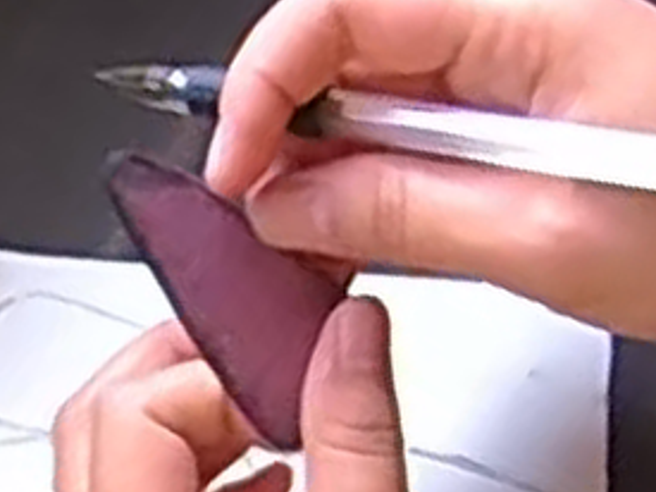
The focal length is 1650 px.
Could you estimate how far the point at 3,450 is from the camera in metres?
0.396

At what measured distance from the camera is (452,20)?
11.36 inches

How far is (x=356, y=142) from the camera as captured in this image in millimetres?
305

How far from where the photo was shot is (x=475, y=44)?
289mm

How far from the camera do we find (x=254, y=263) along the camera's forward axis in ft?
1.018

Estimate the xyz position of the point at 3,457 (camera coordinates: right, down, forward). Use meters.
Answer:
(-0.075, 0.049, 0.396)

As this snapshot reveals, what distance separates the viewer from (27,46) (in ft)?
1.446

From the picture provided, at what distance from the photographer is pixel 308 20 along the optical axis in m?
0.292

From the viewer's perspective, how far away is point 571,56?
11.26 inches

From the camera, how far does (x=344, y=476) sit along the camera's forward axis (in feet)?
1.005
